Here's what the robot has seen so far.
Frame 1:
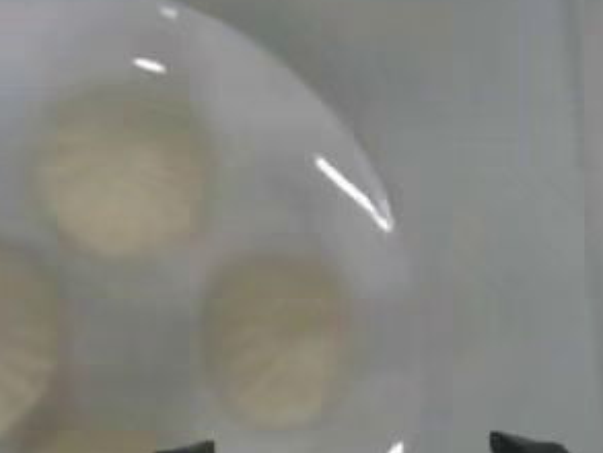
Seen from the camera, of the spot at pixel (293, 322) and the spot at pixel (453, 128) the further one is the spot at pixel (453, 128).
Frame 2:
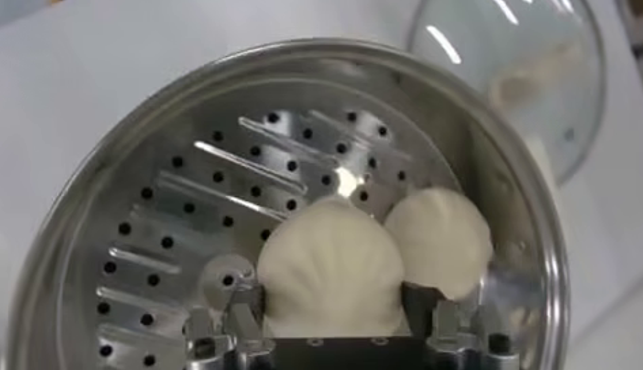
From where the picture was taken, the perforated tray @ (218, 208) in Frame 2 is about 285 millimeters away.
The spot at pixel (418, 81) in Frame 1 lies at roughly 400 millimeters from the camera.
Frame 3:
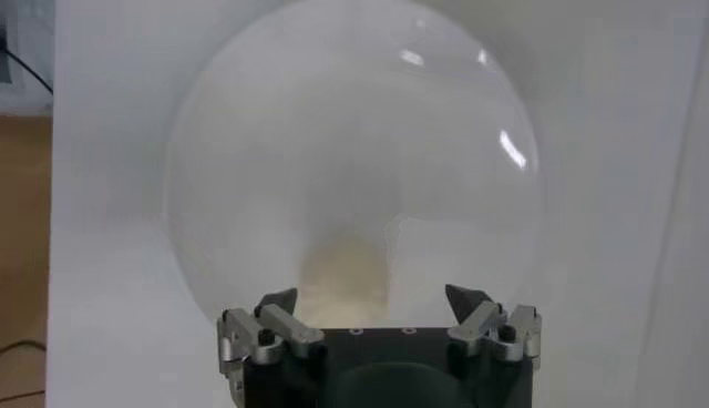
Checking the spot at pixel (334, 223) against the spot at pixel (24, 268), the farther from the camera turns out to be the spot at pixel (24, 268).
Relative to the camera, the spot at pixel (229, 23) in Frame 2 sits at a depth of 397 millimeters.
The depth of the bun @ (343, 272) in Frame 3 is 320 millimeters.
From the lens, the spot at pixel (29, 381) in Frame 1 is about 283 millimeters away.
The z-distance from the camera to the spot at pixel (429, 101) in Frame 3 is 313 millimeters.
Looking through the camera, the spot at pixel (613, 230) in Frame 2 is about 537 millimeters away.
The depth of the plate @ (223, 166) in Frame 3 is 286 millimeters.
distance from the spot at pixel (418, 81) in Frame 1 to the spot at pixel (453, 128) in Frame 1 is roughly 35 millimeters
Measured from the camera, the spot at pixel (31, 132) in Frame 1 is 298 millimeters away.
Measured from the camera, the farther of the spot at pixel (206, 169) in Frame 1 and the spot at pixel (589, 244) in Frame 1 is the spot at pixel (589, 244) in Frame 1.
